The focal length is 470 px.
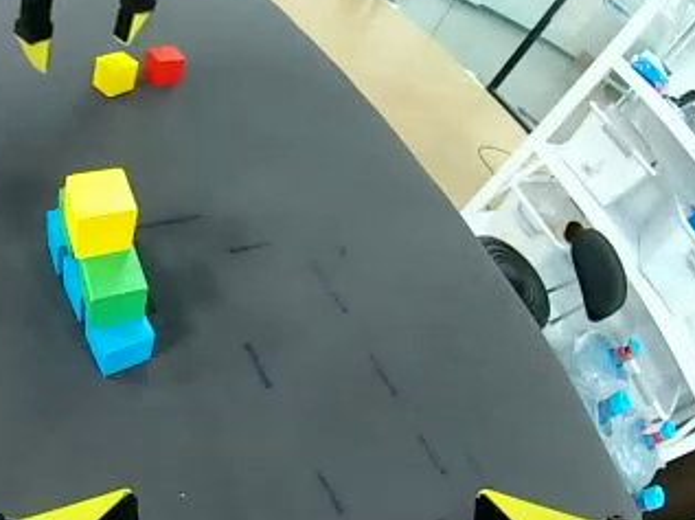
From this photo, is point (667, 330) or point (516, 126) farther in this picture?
point (516, 126)

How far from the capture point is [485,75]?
314.1 centimetres

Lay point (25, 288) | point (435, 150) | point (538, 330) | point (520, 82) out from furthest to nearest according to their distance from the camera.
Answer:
point (520, 82), point (435, 150), point (538, 330), point (25, 288)

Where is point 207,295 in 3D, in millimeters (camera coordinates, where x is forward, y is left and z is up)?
(292, 91, -21)

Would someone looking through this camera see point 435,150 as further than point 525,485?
Yes

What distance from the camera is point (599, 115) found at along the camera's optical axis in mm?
1223

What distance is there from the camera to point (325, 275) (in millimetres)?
353

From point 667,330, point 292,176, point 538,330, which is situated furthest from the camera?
point 667,330

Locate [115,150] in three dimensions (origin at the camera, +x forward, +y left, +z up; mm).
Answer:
(334, 183, 95)

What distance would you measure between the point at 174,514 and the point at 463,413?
22.3 cm

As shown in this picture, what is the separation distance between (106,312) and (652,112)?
1827 mm

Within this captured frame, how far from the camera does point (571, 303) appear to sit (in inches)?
49.04

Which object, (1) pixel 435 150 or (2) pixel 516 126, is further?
(2) pixel 516 126

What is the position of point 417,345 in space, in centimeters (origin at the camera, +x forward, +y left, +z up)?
(35.3, -5.5, -6.5)

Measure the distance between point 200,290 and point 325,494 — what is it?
0.497ft

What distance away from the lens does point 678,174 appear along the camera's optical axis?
52.92 inches

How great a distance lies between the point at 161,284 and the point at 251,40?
0.40 m

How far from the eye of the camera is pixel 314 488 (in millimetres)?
245

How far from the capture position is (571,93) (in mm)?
1275

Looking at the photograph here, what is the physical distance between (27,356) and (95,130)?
0.684 feet

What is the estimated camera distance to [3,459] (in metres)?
0.17

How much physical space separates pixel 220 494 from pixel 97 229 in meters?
0.15

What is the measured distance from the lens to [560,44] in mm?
2611
